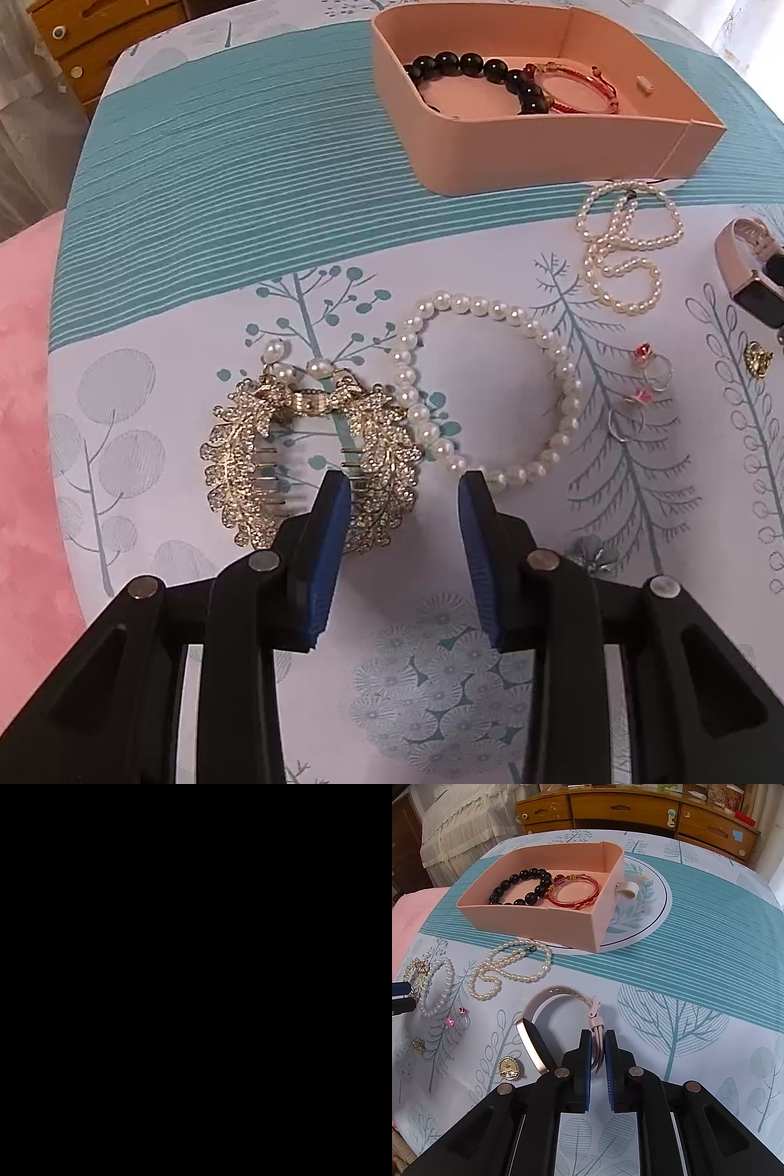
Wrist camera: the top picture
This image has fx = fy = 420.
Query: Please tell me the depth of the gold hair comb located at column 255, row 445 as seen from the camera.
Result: Approx. 13.7 centimeters
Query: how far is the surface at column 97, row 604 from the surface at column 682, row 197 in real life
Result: Approx. 36.0 centimeters
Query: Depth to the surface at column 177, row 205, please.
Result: Approx. 17.4 centimeters
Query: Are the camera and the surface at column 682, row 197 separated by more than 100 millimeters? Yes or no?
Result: Yes
